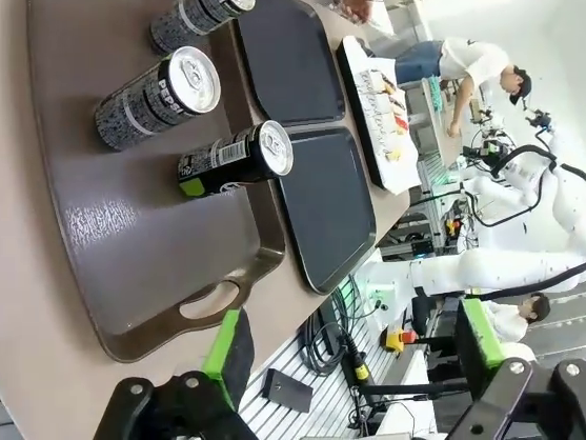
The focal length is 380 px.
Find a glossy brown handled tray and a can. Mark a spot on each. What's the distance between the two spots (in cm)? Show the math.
Glossy brown handled tray: pixel (148, 250), depth ≈ 32.6 cm
Can: pixel (256, 155), depth ≈ 31.8 cm
Gap across the image ≈ 13.6 cm
Depth gap = 32.6 − 31.8 = 0.8 cm
Total distance = √(gap across the image² + depth gap²) = √(13.6² + 0.8²) = 13.6 cm
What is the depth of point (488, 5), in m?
3.48
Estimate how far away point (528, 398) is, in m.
0.08
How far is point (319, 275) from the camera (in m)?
0.61
